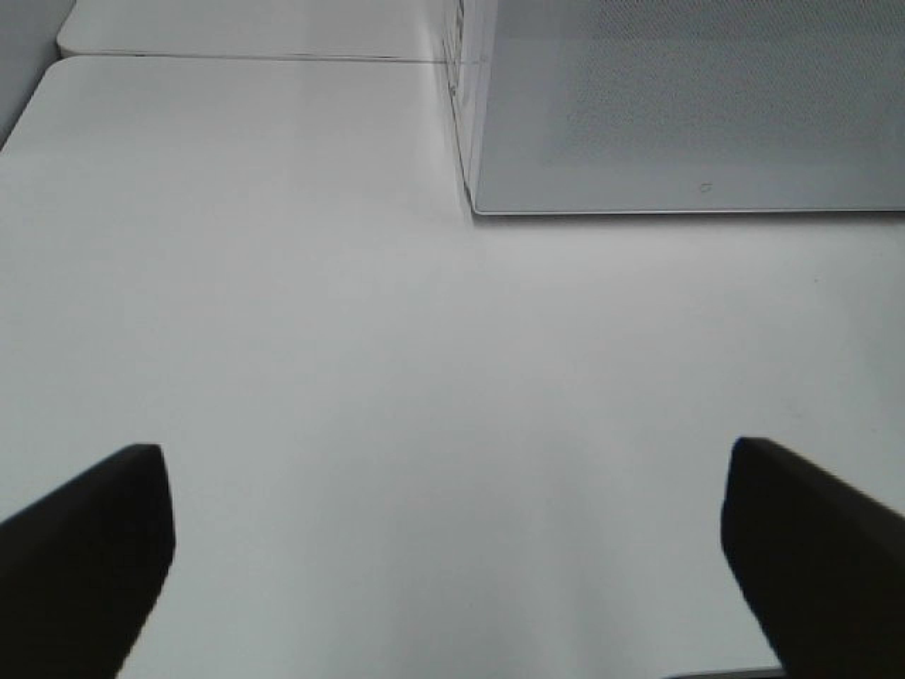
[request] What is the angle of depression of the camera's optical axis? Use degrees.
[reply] 50
